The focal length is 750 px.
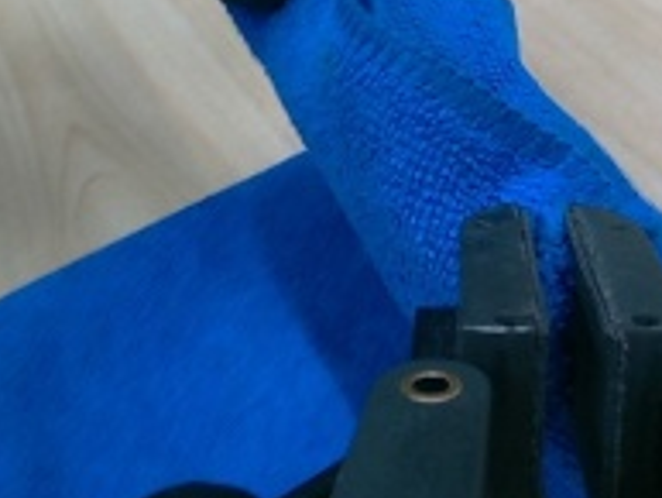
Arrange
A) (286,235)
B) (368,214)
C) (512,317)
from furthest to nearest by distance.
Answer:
(286,235) → (368,214) → (512,317)

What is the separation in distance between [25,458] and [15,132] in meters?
0.13

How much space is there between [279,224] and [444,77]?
10.6 cm

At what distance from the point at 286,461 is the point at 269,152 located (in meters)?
0.11

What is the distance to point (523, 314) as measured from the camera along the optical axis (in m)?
0.07

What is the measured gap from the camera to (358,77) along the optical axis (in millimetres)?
138

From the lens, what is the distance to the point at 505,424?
0.07 meters

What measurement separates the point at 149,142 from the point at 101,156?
0.052 ft

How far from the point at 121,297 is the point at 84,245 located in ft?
0.09

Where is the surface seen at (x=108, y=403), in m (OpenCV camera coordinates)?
(-0.052, 0.037, 0.196)

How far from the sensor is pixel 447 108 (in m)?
0.12

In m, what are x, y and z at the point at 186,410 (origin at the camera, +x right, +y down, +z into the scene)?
(-0.033, 0.038, 0.189)

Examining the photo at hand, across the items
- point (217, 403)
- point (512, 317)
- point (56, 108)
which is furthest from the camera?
point (56, 108)

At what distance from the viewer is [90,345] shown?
209 millimetres

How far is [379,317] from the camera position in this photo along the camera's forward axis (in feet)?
0.63

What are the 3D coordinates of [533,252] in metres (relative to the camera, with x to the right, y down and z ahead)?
(0.025, 0.000, 0.090)

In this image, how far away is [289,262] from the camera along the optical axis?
211mm

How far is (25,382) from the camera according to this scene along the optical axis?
205mm

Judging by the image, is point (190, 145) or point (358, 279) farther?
point (190, 145)

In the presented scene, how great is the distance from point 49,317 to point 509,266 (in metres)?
0.16

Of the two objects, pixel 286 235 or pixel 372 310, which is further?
pixel 286 235

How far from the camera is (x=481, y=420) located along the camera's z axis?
0.06 m
